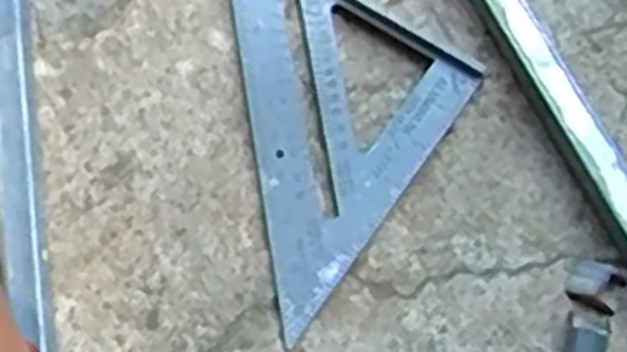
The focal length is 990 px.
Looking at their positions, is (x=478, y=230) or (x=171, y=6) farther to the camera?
(x=171, y=6)

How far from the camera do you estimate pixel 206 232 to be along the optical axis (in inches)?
20.74

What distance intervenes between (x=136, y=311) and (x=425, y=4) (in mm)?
233

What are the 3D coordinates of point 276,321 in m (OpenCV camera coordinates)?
(-0.019, 0.074, 0.505)

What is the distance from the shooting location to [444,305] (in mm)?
500

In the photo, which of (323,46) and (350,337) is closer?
(350,337)

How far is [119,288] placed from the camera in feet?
1.700

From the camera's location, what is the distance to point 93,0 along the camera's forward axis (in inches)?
23.11

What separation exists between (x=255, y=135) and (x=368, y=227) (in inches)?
3.24

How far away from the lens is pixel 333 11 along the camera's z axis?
22.13 inches

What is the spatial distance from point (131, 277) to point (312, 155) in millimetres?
114

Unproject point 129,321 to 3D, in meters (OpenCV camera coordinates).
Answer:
(-0.094, 0.074, 0.511)

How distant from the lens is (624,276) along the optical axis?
0.490 meters

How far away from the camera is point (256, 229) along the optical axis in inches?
20.66

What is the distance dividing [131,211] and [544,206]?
21.8 centimetres

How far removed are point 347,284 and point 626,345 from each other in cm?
14.2

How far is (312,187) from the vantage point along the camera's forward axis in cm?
52.6

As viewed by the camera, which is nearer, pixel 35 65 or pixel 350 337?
pixel 350 337

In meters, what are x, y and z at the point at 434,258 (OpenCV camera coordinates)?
(0.062, 0.043, 0.509)

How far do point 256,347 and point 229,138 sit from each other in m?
0.117

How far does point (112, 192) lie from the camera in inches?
21.26
